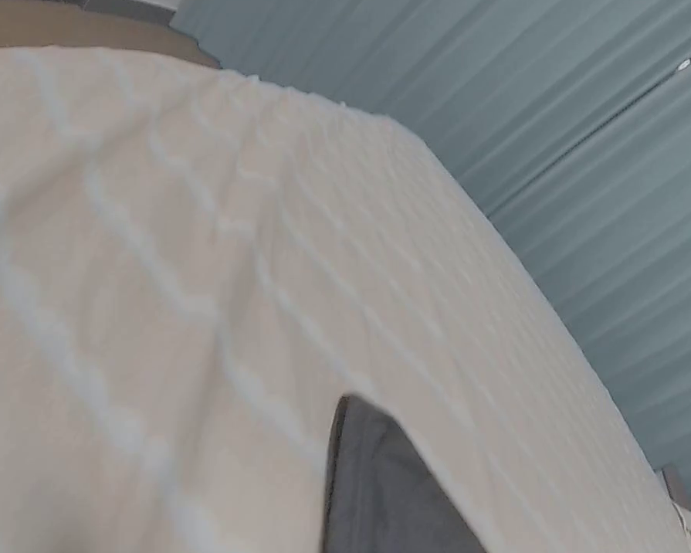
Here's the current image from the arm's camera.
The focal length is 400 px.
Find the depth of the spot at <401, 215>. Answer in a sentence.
I'd estimate 56.6 centimeters.
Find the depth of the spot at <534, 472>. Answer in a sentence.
I'd estimate 36.7 centimeters.
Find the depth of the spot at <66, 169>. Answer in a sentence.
I'd estimate 20.8 centimeters.
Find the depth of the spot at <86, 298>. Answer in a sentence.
I'd estimate 16.8 centimeters.
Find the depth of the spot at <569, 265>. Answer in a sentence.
I'd estimate 133.5 centimeters.
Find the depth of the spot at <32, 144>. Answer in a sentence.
I'd estimate 20.1 centimeters.
